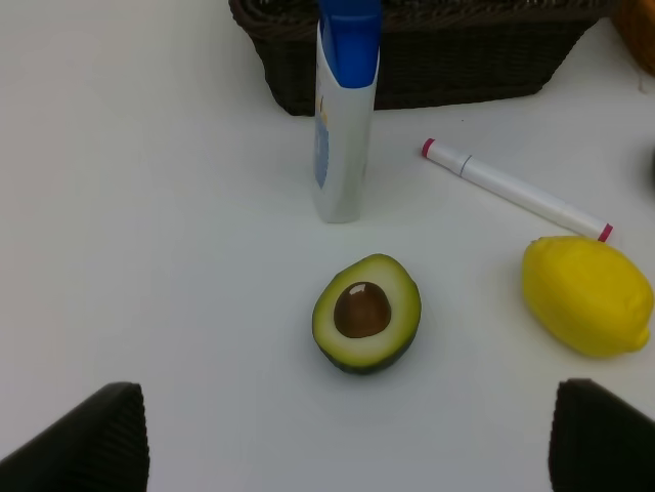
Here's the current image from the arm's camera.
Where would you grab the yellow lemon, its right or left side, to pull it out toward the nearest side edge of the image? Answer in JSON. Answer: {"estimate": "right"}
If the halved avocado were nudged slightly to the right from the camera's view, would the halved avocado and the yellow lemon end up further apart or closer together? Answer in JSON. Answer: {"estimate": "closer together"}
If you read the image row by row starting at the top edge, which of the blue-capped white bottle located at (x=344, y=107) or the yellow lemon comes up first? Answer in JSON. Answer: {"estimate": "the blue-capped white bottle"}
